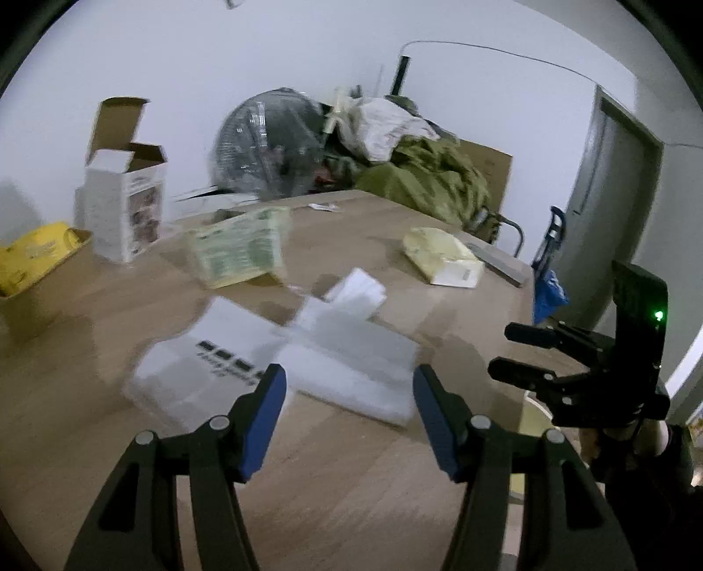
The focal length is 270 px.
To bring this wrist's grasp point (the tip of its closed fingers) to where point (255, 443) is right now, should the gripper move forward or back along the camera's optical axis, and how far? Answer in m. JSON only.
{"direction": "back", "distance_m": 0.058}

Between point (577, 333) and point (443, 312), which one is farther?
point (443, 312)

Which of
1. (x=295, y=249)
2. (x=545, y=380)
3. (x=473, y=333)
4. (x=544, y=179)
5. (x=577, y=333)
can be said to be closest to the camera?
(x=545, y=380)

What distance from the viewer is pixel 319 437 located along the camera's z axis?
16.8cm

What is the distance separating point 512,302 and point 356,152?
0.754 meters

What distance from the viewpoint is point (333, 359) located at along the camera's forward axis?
0.669 feet

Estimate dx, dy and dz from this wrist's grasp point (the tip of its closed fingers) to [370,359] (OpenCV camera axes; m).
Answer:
(0.019, 0.015, 0.083)

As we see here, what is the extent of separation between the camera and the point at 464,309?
35.5cm

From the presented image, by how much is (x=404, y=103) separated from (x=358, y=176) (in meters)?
0.837

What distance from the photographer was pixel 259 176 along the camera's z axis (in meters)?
0.715

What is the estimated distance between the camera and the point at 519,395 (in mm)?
236

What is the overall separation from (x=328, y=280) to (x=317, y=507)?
0.865 ft

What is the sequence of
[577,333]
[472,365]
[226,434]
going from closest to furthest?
[226,434], [577,333], [472,365]

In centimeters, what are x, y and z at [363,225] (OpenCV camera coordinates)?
(3.3, -15.0, 54.5)

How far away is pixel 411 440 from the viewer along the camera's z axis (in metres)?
0.178

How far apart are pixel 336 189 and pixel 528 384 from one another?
0.943 metres

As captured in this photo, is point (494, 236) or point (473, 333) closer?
point (473, 333)

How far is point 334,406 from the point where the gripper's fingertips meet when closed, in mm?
79

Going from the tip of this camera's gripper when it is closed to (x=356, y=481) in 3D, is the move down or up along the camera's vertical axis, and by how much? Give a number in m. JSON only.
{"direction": "down", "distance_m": 0.083}

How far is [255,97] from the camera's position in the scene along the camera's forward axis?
1.951 ft

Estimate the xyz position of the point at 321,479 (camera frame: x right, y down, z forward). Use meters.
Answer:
(-0.016, 0.114, 0.142)

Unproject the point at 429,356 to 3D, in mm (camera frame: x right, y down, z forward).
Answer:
(84, 59, 262)

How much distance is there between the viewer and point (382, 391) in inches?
7.79

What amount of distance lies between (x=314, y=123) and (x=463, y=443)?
0.967 metres

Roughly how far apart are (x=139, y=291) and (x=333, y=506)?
0.282 m

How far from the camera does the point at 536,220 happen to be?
64.24 inches

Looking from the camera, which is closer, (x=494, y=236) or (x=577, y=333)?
(x=577, y=333)
